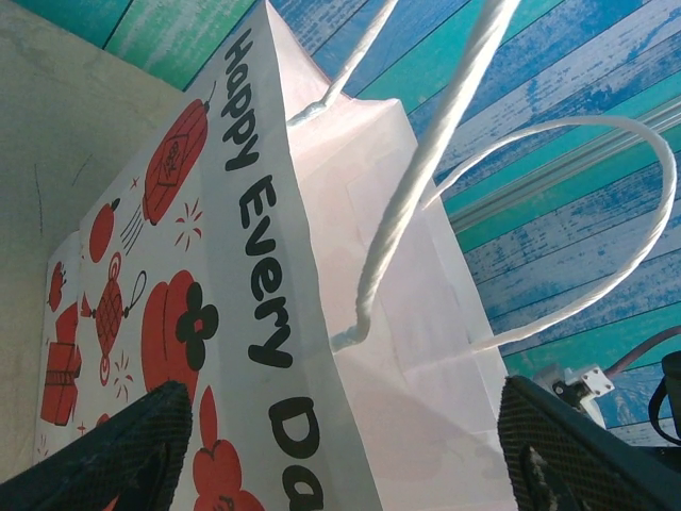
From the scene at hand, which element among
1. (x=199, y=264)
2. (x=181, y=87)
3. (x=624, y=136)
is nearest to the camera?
(x=199, y=264)

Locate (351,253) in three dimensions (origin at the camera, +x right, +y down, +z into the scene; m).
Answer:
(0.006, -0.001, 0.254)

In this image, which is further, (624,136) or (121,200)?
(624,136)

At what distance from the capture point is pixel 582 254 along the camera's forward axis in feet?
2.579

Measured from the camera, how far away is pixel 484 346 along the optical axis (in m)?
0.196

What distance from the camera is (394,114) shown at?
0.234 m

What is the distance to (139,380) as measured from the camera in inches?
6.90

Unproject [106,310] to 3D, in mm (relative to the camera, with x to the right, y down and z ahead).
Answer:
(-121, 28, 211)

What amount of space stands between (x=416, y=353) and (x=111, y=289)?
16.1 cm

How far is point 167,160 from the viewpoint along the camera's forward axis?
190mm

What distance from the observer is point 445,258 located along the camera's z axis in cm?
21.2

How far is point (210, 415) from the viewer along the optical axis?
0.135 meters

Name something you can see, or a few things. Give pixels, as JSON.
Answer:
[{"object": "bag", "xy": [320, 320]}]

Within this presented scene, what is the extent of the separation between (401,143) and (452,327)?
104 millimetres

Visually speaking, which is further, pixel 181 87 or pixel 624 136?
pixel 624 136

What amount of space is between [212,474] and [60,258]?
0.747 feet

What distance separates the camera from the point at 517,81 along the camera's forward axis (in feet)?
2.049

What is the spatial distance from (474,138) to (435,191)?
57.1 cm
